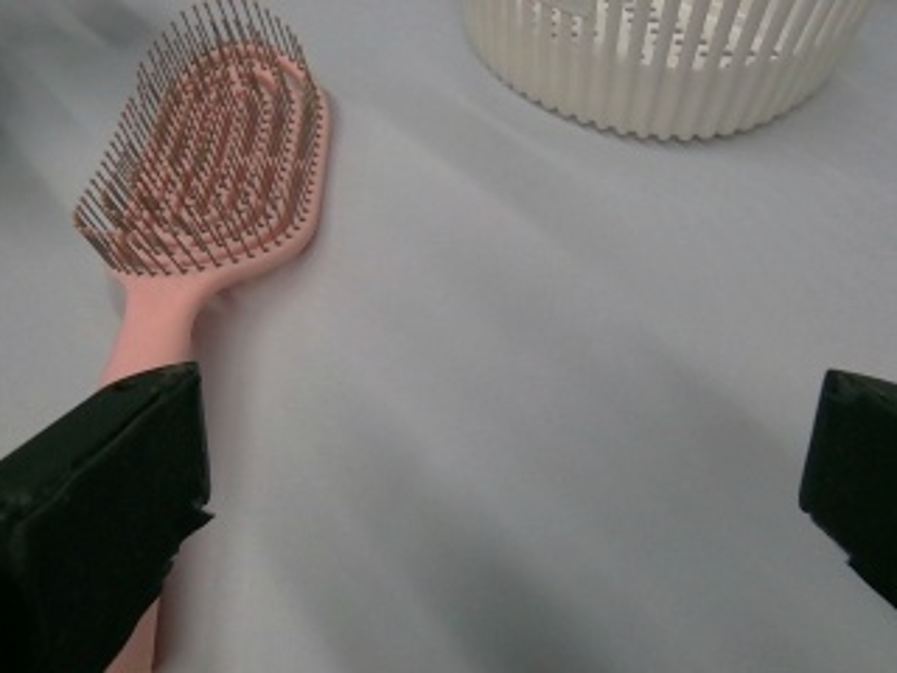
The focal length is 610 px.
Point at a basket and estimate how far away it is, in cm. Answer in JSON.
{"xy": [662, 68], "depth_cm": 18.7}
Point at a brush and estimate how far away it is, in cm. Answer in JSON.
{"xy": [197, 211], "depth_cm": 19.7}
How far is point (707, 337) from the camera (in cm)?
16.9
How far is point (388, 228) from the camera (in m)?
0.204
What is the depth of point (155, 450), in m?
0.073
